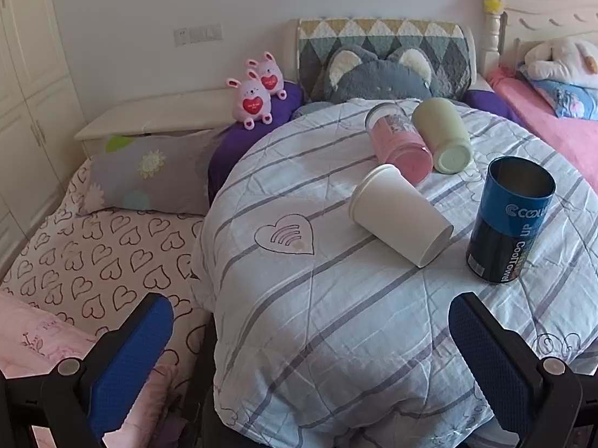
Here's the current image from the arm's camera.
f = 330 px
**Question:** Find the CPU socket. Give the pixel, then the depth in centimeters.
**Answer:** No CPU socket in this image

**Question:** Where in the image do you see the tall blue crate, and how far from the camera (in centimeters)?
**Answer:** Tall blue crate not visible

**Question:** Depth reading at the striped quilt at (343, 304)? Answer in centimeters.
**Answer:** 28.9

